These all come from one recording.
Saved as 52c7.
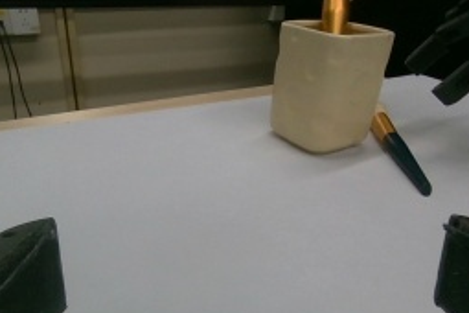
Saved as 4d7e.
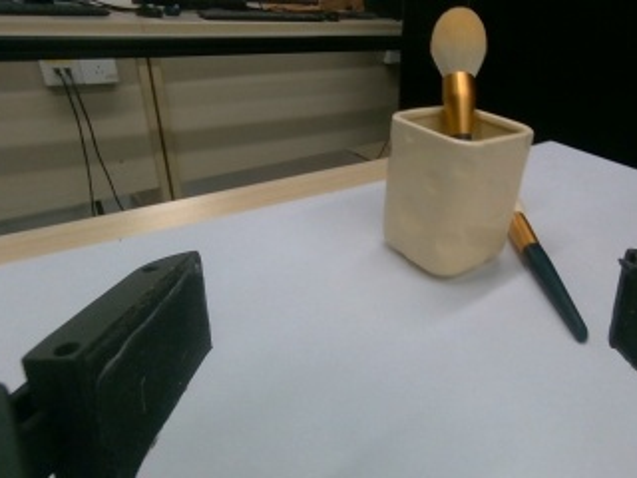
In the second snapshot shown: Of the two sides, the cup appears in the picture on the right.
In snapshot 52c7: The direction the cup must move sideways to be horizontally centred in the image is left.
